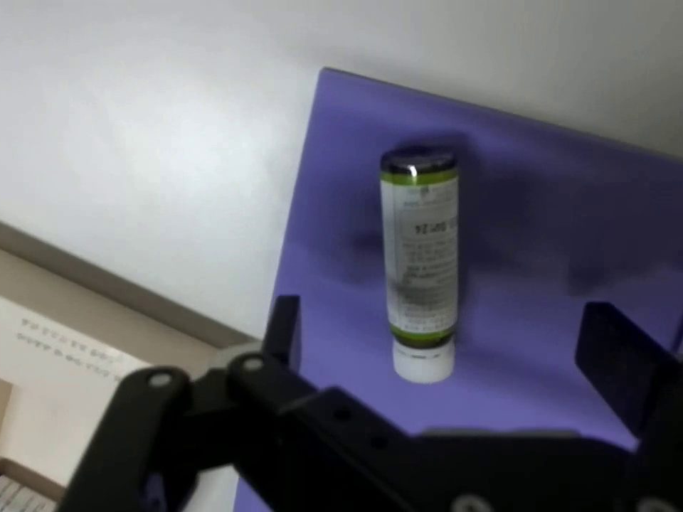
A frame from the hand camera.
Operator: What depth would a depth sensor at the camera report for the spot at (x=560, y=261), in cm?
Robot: around 18.7 cm
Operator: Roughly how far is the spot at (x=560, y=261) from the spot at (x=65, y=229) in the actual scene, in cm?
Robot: around 18.7 cm
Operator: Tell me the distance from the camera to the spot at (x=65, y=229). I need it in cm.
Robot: around 20.4 cm
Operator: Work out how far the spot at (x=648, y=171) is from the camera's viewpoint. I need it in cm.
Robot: around 17.2 cm
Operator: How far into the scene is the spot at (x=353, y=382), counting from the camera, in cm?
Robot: around 21.8 cm
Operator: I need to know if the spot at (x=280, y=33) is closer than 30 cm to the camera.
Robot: yes
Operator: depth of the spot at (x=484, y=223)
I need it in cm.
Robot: around 18.4 cm
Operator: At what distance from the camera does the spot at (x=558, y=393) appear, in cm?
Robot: around 20.9 cm
